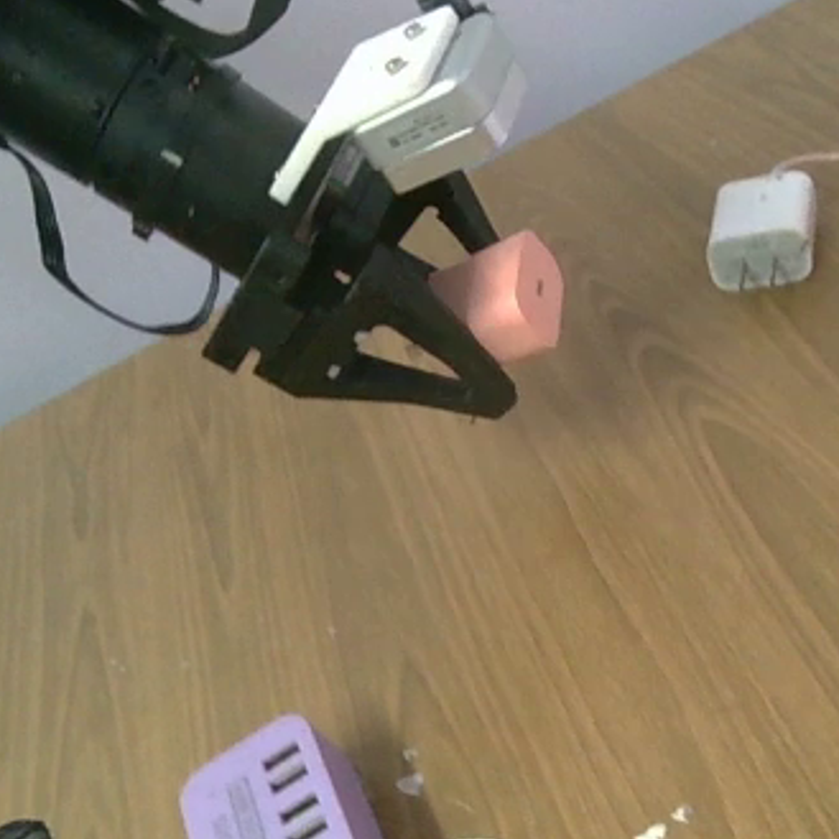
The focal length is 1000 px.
1. Would a hand coming straight in from the right edge of the frame pass the white plug @ x=763, y=220's horizontal position before reaching the pink plug @ x=503, y=286's?
[A] yes
[B] no
A
2. To carry something from the white plug @ x=763, y=220 over to the pink plug @ x=503, y=286, which direction in the camera image does the arm travel, right or left?
[A] right
[B] left
B
